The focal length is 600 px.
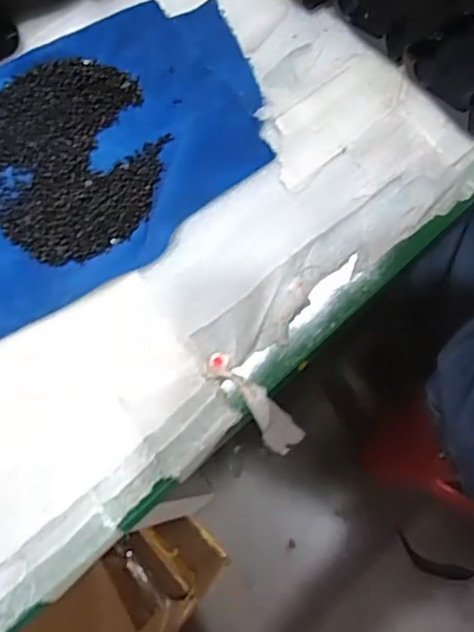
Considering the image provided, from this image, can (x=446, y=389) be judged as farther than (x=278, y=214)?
Yes

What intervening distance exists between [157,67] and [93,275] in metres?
0.141

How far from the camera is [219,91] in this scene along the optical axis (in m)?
0.355

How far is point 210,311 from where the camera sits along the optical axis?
0.339m

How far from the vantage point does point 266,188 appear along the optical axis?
1.142 ft

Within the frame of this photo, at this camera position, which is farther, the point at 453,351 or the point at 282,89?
the point at 453,351

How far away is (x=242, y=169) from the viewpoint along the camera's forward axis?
1.152 ft

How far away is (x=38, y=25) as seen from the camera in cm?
39.5

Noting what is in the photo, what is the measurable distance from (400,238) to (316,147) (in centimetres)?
7.3

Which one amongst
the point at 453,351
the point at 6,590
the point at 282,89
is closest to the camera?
the point at 6,590

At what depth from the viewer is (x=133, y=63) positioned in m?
0.369

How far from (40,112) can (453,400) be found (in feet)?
1.226

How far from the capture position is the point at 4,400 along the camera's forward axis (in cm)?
33.5

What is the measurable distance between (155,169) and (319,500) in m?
0.813

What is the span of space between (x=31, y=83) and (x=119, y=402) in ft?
0.682

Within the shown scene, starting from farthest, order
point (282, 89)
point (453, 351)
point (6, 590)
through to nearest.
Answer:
point (453, 351) → point (282, 89) → point (6, 590)

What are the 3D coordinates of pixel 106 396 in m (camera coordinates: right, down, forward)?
(-0.067, 0.036, 0.331)

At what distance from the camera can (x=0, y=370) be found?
0.338m

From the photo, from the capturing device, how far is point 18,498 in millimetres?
325

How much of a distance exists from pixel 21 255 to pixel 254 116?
0.158m

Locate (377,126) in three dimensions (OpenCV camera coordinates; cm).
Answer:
(8.6, -11.6, 35.0)

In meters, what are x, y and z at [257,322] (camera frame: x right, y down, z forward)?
(0.011, 0.000, 0.337)
